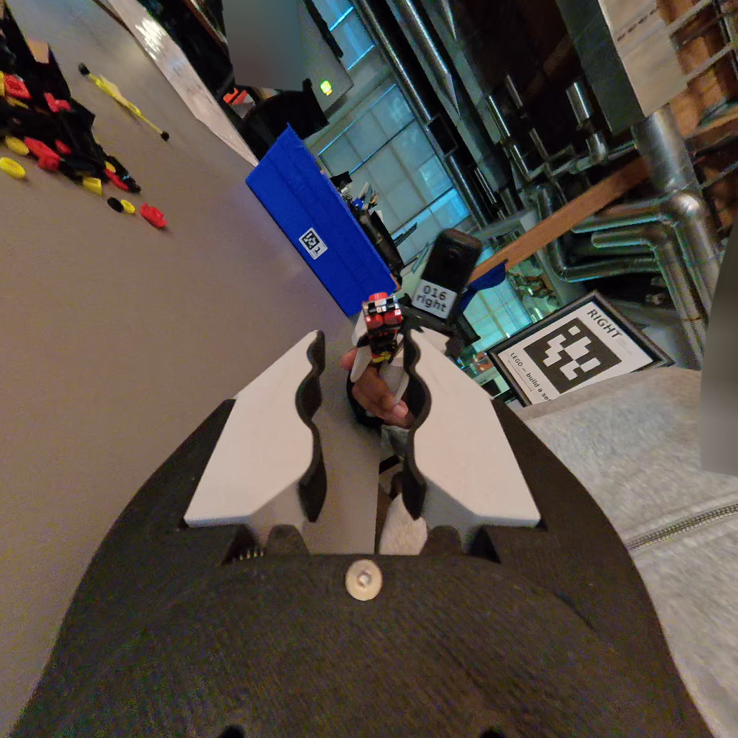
Let me check the distance from the surface at [456, 245] to the framed marker sign seen at [571, 355]. In cm, please. Leave out the unit. 66.3
Checking: how far is the framed marker sign seen at [571, 355] from my camera right now, in cm? Leave out the unit. 78.0
How far is it from the surface at [475, 27] over to the surface at [366, 312], in cm? Leave out the unit. 541.6
How far away does the surface at [532, 198] sit from the point where this was shot, in cm? Leave out the unit. 370.6
How far is the surface at [456, 245] from me, looking through this camera, in cm? Leave out the unit. 28.2
the surface at [475, 27] vs the surface at [53, 82], which is further away surface at [475, 27]
